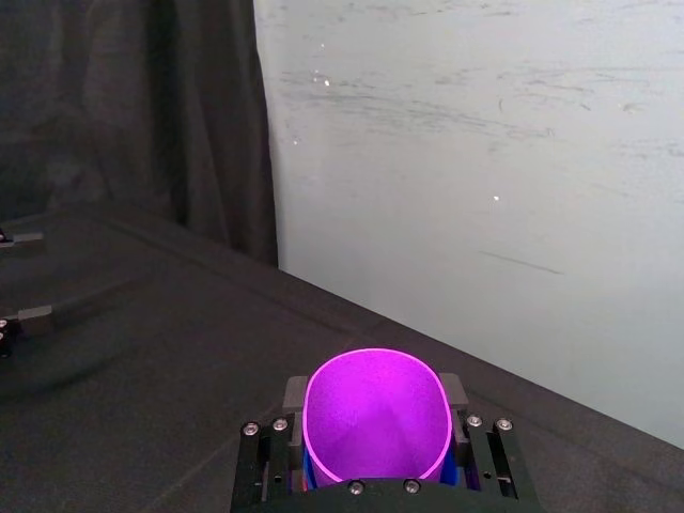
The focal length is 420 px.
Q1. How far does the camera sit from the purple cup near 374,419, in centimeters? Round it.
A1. 19

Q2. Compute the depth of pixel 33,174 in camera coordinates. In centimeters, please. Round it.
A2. 66

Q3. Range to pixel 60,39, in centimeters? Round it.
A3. 63

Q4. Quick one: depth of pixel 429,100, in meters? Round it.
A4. 0.61

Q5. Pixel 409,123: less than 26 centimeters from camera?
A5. No.

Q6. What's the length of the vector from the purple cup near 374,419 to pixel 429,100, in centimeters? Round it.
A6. 53

